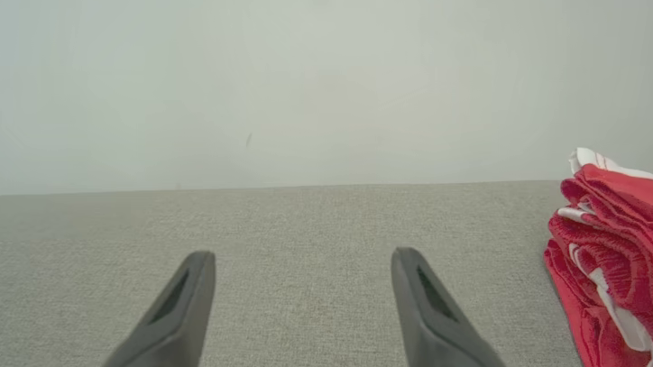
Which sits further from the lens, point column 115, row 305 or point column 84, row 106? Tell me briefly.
It would be point column 84, row 106.
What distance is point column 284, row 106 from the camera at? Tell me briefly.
Roughly 62.7 cm.
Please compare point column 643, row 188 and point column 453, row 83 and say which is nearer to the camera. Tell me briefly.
The closer one is point column 643, row 188.
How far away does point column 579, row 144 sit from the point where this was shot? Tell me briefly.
Maybe 61.8 cm.
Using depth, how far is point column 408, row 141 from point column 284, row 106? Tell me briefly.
roughly 17.7 cm
